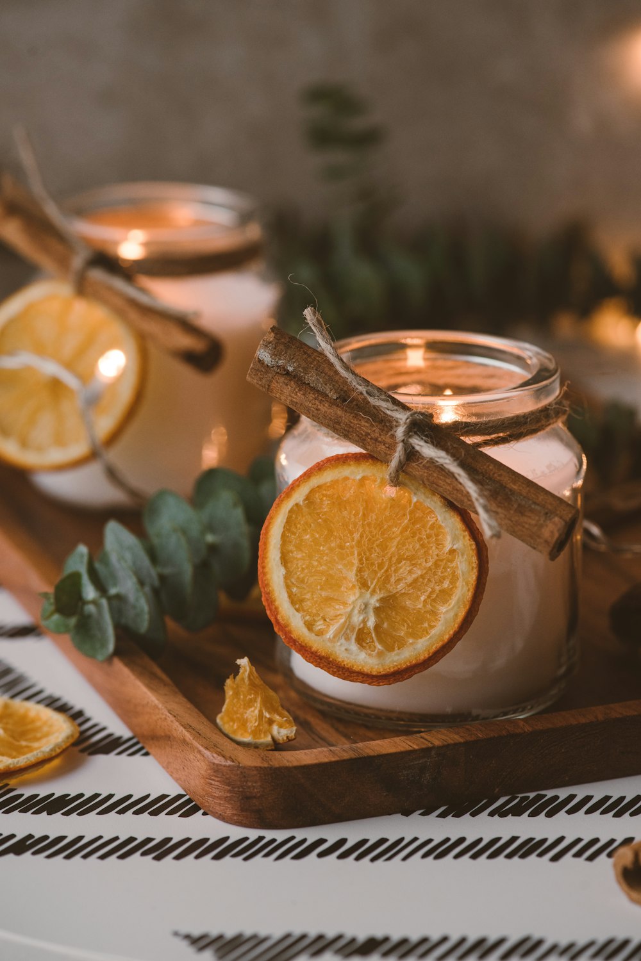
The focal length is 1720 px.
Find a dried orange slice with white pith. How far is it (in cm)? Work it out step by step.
Position in the image: (368, 571)
Endpoints: (274, 503), (460, 636)
Span in the image = √((460 − 274)² + (636 − 503)²) = 229 px
True span ≈ 5.2 cm
Depth = focal length × true span ÷ span in the image = 1720 × 5.2 ÷ 229 = 39.1 cm
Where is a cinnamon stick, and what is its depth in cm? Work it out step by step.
Position in the image: (377, 436)
Endpoints: (256, 355), (570, 537)
Span in the image = √((570 − 256)² + (537 − 355)²) = 363 px
True span ≈ 8.2 cm
Depth = focal length × true span ÷ span in the image = 1720 × 8.2 ÷ 363 = 38.9 cm
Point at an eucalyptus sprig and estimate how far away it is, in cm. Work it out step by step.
Position in the image: (165, 565)
Endpoints: (55, 632), (274, 490)
Span in the image = √((274 − 55)² + (632 − 490)²) = 261 px
True span ≈ 6.8 cm
Depth = focal length × true span ÷ span in the image = 1720 × 6.8 ÷ 261 = 44.8 cm
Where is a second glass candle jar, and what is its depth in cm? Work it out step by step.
Position in the image: (516, 576)
Endpoints: (458, 334), (475, 717)
Span in the image = √((475 − 458)² + (717 − 334)²) = 383 px
True span ≈ 9.1 cm
Depth = focal length × true span ÷ span in the image = 1720 × 9.1 ÷ 383 = 40.9 cm
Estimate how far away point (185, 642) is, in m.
0.46
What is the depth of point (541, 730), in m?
0.40
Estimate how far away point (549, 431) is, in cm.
41.6
